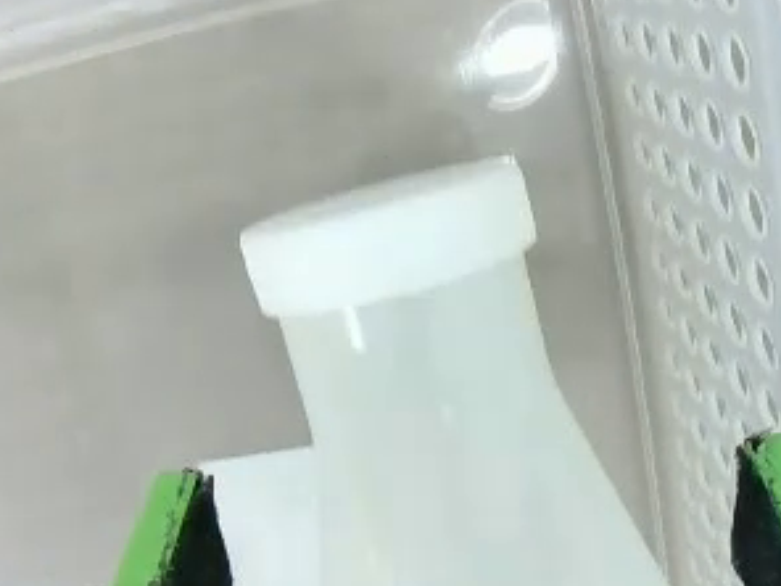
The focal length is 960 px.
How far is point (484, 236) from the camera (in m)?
0.153
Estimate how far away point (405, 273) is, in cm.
14.8
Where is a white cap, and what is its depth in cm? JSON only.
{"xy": [397, 238], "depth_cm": 14.7}
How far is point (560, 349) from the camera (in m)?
0.214
